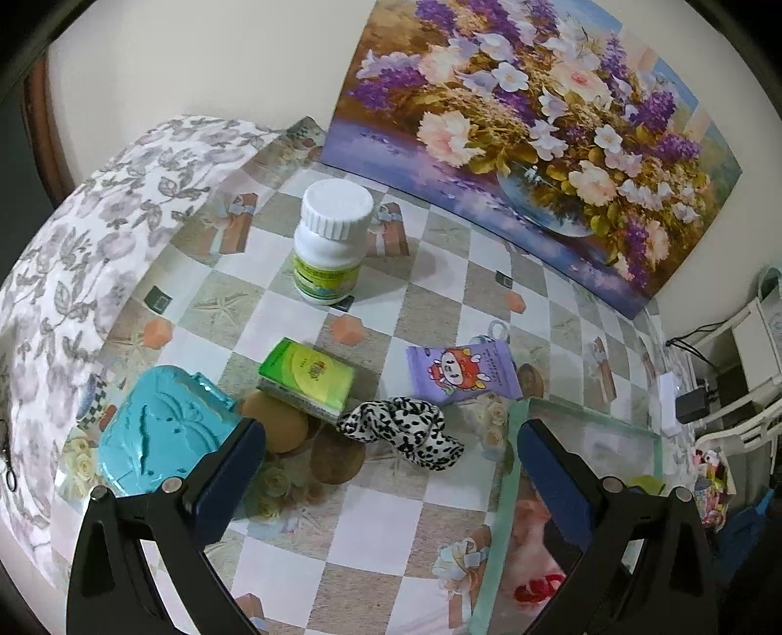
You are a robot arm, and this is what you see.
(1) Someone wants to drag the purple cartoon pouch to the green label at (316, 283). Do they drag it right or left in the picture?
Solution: left
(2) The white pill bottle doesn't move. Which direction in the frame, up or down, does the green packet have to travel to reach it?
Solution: up
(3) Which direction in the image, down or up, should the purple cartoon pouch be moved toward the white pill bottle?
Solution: up
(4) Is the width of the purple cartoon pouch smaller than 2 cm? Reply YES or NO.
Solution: NO
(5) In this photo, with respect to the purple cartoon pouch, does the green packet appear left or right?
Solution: left
